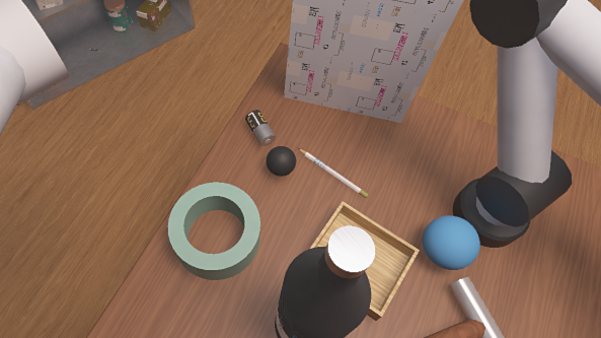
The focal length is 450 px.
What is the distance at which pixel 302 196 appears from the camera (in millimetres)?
642

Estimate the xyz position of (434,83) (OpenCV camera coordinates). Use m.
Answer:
(0.460, -0.296, 1.614)

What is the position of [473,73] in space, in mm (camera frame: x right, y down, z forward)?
(606, -337, 1650)

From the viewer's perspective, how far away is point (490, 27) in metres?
0.436

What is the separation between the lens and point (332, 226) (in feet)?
2.042

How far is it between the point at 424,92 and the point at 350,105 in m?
0.971

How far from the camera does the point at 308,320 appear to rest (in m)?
0.375

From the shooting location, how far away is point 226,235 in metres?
0.605

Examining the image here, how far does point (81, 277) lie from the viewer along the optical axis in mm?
1202

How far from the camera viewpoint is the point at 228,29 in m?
1.655

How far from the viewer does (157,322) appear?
1.797 feet

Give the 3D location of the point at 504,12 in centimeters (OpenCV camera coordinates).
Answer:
(17.9, -13.9, 41.5)

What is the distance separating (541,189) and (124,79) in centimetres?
135.6

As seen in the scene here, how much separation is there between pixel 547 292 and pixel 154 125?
46.39 inches

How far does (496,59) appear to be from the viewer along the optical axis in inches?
66.49
